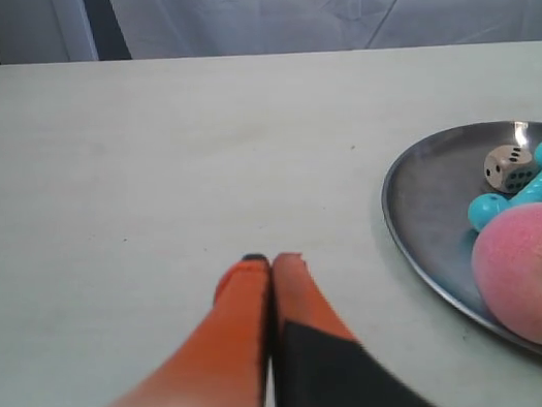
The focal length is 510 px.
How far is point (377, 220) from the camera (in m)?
0.385
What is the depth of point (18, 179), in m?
0.454
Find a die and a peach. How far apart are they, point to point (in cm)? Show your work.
Die: at (511, 166), depth ≈ 39.2 cm
Peach: at (536, 242), depth ≈ 26.1 cm
Offset in the image plane ≈ 6.1 cm
Depth offset = 39.2 − 26.1 = 13.1 cm
Straight-line distance = √(offset in the image plane² + depth offset²) = √(6.1² + 13.1²) = 14.5 cm
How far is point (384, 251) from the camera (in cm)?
35.7
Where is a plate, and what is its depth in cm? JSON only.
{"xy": [433, 182], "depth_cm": 42.0}
